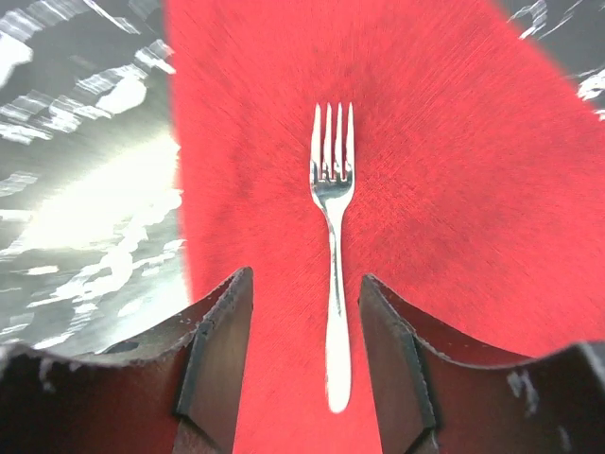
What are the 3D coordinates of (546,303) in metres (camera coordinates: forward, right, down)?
(0.249, 0.163, 0.049)

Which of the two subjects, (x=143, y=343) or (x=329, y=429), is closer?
(x=143, y=343)

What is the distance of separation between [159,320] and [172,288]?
0.079 feet

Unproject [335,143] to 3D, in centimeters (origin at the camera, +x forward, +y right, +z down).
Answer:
(23.4, 1.8, -5.5)

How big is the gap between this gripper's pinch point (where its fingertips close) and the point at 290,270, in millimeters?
92

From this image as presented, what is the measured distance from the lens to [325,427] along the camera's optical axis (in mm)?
253

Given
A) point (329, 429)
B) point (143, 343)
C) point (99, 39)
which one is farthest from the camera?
point (329, 429)

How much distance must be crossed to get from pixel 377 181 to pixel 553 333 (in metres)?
0.161

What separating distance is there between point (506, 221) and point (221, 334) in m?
0.216

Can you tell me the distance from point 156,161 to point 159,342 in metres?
0.185

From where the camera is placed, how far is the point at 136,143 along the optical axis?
235mm

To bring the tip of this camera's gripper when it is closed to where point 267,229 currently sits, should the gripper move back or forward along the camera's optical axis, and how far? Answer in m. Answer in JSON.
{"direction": "forward", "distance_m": 0.087}

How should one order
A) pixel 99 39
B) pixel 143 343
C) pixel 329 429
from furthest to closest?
pixel 329 429 > pixel 99 39 > pixel 143 343

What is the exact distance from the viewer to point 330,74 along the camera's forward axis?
0.755 ft

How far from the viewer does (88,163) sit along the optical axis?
0.236 m

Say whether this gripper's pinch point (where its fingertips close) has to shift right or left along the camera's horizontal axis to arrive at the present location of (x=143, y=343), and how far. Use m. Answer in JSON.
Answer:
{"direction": "left", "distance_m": 0.032}

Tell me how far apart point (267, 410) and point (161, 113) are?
0.206 meters

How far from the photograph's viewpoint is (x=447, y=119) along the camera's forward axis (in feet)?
0.776

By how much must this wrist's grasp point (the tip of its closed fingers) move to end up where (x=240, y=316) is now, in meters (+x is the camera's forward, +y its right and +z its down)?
(-0.028, -0.020, 0.009)

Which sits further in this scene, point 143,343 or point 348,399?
point 348,399

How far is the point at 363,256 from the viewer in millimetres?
242

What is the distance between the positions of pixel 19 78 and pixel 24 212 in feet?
0.276

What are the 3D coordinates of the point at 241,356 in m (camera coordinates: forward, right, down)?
(0.124, -0.022, 0.042)

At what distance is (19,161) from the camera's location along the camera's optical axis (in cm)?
23.4

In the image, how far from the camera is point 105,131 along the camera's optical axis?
23.4 cm

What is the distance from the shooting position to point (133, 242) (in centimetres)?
24.1
